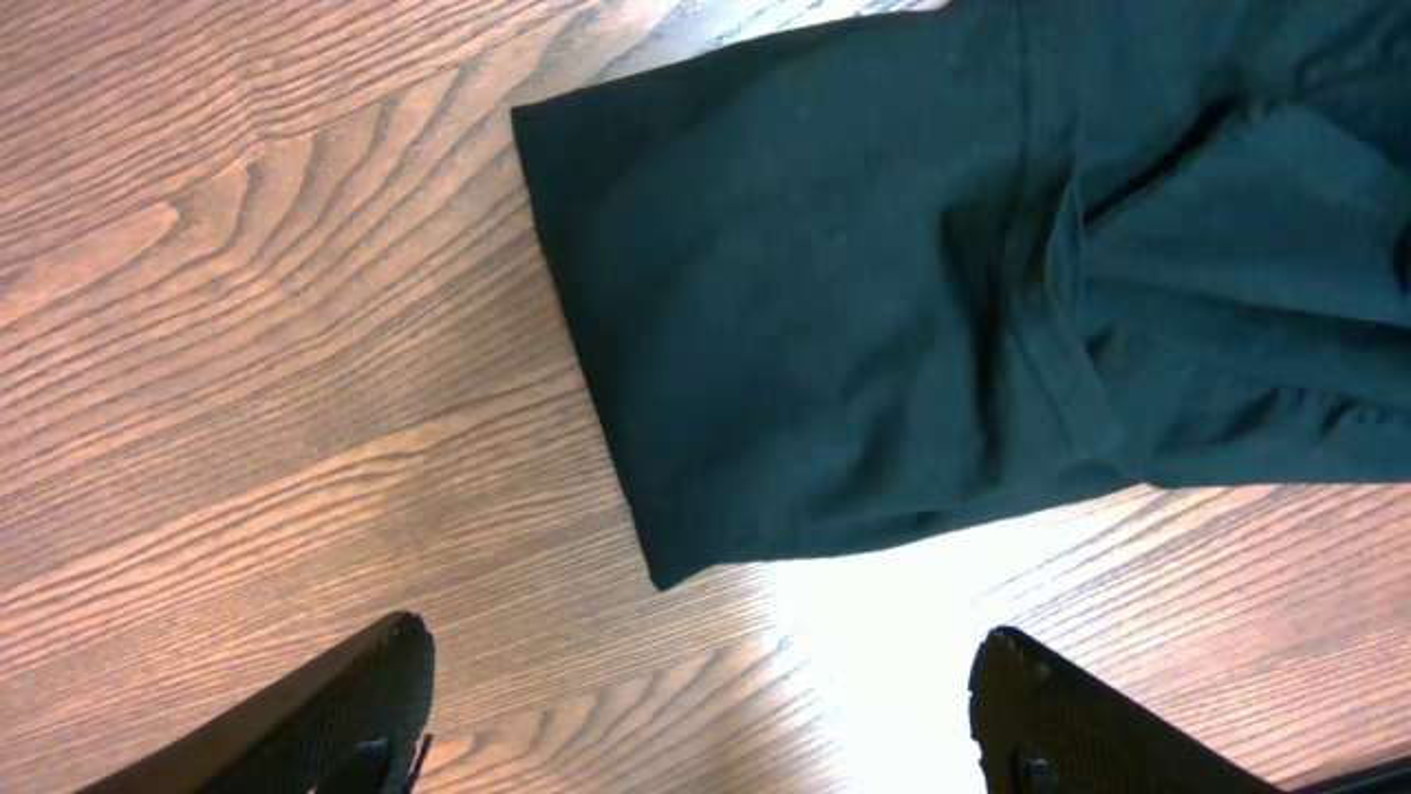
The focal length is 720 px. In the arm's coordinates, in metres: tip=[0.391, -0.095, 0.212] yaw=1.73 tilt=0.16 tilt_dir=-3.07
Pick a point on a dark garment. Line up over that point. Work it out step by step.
Dark garment: pixel (977, 245)
Where the gripper would land: (698, 330)
Gap right in the image ≈ 0.110 m
Gap up in the image ≈ 0.037 m
Image right, in the arm's axes = (cos(yaw), sin(yaw)) = (cos(1.73), sin(1.73)) = (-0.159, 0.987)
Image up, in the arm's axes = (-sin(yaw), cos(yaw)) = (-0.987, -0.159)
Move = gap right × image right + gap up × image up = 0.110 × (-0.159, 0.987) + 0.037 × (-0.987, -0.159) = (-0.054, 0.103) m
Target = tip + move = (0.391, -0.095) + (-0.054, 0.103) = (0.337, 0.008) m
Distance to move = √((-0.054)² + 0.103²) = 0.116 m
Lined up already (within 0.02 m)? 0.116 ≥ 0.02, so no
